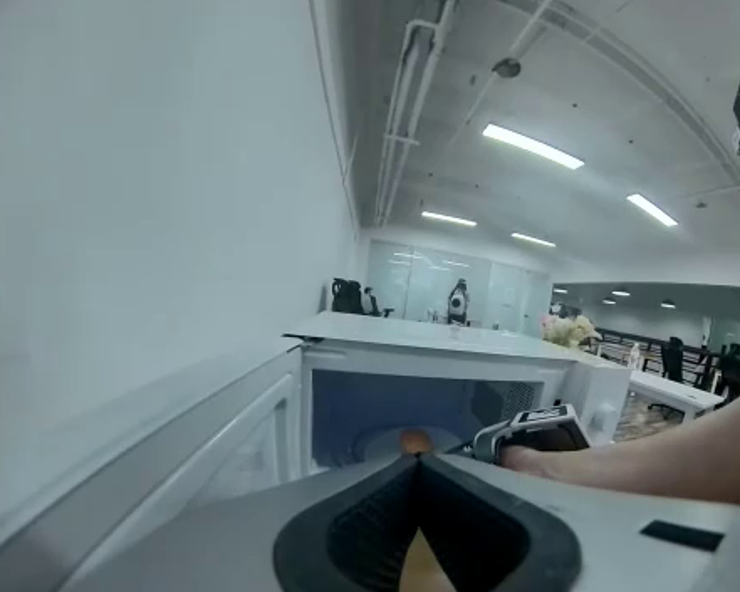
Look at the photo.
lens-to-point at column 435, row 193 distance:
531 cm.
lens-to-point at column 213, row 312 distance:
65 cm.
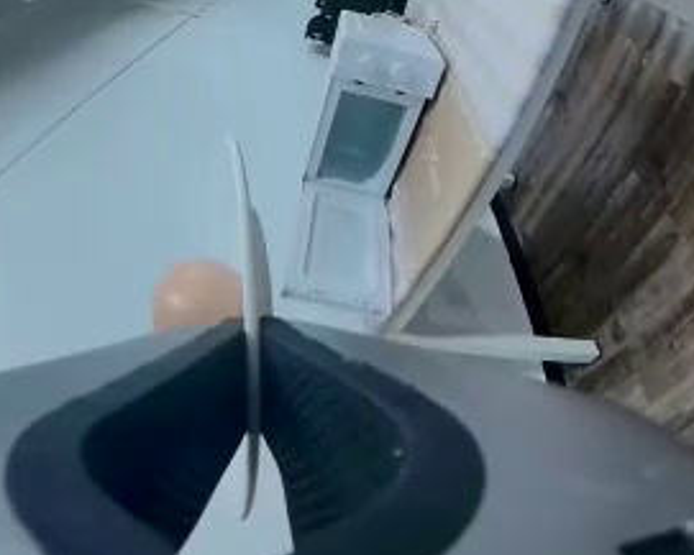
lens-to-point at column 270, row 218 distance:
139 cm.
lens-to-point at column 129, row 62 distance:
175 cm.
